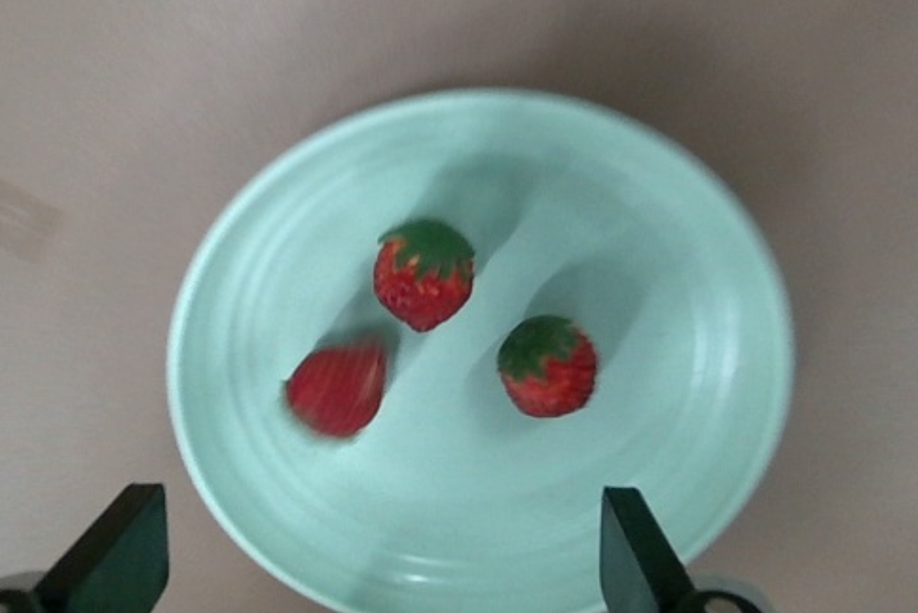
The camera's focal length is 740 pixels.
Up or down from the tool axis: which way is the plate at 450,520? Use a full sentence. For pointing at the plate at 450,520, the required vertical shift in gripper coordinates is down.
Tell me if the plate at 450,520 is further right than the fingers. Yes.
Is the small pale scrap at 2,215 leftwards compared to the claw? Yes.
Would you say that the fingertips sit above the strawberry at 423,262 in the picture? No.
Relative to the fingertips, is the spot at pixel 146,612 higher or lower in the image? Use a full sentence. In the image, the spot at pixel 146,612 appears lower than the fingertips.
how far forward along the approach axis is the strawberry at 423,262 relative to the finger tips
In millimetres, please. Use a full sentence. The axial distance from the jaws to the strawberry at 423,262 is 55 millimetres.
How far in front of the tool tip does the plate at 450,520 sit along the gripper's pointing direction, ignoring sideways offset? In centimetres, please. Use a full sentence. Ignoring sideways offset, the plate at 450,520 is ahead of the fingertips along the approach axis by 10.4 centimetres.
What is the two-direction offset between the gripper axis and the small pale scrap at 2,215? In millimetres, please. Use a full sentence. Aligning the claw with the small pale scrap at 2,215 in the gripper frame takes 131 millimetres to the left and 58 millimetres up.
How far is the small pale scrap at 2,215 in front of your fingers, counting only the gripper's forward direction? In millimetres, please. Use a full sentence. The fingertips would come level with the small pale scrap at 2,215 after a forward move of 81 millimetres.
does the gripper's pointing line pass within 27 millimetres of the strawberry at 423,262 No.
